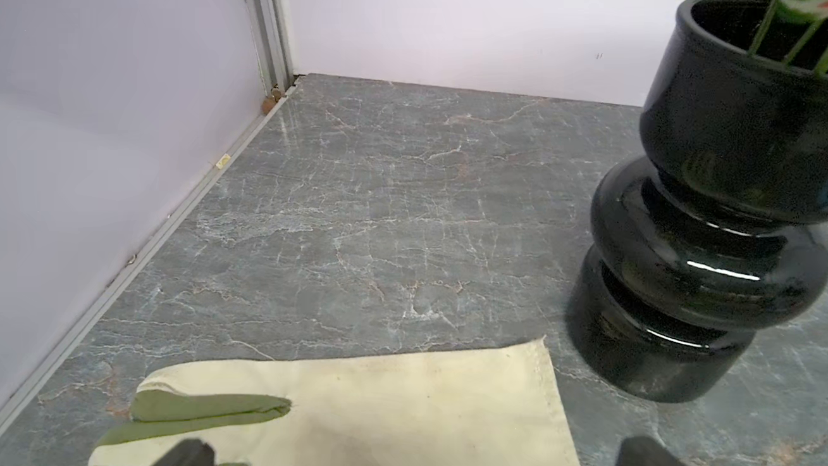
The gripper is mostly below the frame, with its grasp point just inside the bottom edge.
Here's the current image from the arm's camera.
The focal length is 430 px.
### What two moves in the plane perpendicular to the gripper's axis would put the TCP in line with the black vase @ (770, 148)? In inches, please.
5.0 inches to the right; 1.7 inches up

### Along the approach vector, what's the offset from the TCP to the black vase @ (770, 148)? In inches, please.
3.2 inches

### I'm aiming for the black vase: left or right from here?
right

